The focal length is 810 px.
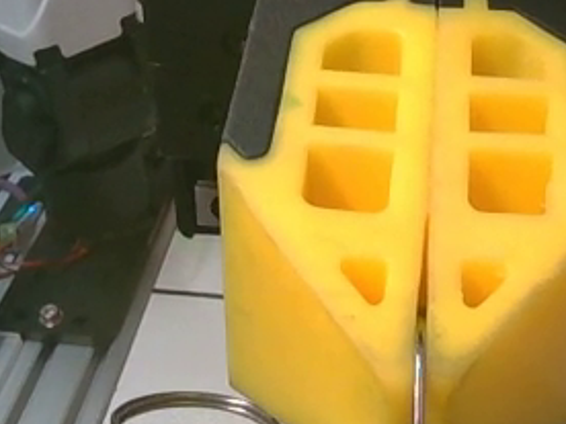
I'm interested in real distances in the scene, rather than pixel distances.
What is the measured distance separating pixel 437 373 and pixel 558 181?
1.17 inches

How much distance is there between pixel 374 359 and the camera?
0.258 feet

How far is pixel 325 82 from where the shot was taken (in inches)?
4.11

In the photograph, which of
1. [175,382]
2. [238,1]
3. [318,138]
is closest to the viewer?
[318,138]

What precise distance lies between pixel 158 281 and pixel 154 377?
0.07 metres

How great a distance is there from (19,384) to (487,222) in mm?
418

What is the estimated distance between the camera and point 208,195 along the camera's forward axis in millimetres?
166

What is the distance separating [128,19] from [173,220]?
0.16 metres

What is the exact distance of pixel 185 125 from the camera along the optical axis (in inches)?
6.04

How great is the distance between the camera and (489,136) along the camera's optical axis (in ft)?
0.32

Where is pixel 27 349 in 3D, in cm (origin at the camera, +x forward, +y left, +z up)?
(47.7, 14.2, -7.8)

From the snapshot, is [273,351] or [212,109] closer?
[273,351]

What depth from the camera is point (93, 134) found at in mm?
449

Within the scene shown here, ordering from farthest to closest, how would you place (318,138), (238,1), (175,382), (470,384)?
1. (175,382)
2. (238,1)
3. (318,138)
4. (470,384)

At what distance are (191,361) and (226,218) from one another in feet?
1.24

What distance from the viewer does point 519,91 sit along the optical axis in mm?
102

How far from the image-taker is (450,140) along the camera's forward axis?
96 mm

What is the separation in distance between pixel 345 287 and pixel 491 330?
0.051 feet

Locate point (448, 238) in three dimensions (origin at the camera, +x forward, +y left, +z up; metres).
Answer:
(0.086, -0.018, -0.003)

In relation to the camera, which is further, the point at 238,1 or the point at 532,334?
the point at 238,1

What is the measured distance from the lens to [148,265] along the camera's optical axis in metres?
0.52

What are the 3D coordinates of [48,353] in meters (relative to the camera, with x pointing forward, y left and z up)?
(0.476, 0.131, -0.080)

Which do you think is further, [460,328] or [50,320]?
[50,320]
